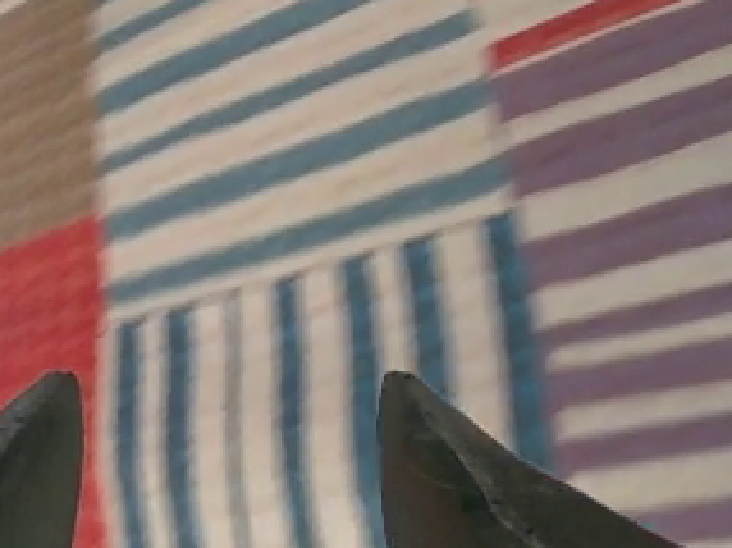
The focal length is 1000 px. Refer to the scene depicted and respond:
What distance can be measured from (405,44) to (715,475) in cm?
15.5

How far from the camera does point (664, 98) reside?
27.9cm

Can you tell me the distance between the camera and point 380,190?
31.2 centimetres

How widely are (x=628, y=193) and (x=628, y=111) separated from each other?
2.3 cm

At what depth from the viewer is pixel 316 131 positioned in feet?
1.078

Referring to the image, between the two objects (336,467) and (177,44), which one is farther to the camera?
(177,44)

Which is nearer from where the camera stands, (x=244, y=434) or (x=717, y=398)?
(x=717, y=398)

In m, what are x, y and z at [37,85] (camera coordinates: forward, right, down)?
(0.395, -0.134, -0.077)

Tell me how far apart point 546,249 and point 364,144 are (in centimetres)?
6.9

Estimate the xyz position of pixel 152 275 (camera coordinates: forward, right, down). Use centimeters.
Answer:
(34.6, -7.5, 0.0)

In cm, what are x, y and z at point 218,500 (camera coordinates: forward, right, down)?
(31.3, -4.7, 7.2)

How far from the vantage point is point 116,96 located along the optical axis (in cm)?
37.3

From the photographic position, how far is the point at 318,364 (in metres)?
0.309

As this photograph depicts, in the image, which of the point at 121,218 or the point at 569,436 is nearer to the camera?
the point at 569,436

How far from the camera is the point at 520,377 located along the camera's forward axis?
280 mm

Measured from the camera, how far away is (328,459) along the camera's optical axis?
0.300 m

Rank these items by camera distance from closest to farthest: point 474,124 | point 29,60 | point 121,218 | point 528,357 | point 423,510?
point 423,510, point 528,357, point 474,124, point 121,218, point 29,60

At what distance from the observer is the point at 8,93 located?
403 millimetres

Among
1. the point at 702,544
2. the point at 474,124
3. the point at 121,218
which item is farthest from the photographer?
the point at 121,218

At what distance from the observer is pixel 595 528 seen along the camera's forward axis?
0.301ft

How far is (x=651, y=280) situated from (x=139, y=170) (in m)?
0.184

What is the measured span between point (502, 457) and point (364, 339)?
19.4 cm

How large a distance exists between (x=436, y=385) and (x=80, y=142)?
0.176m
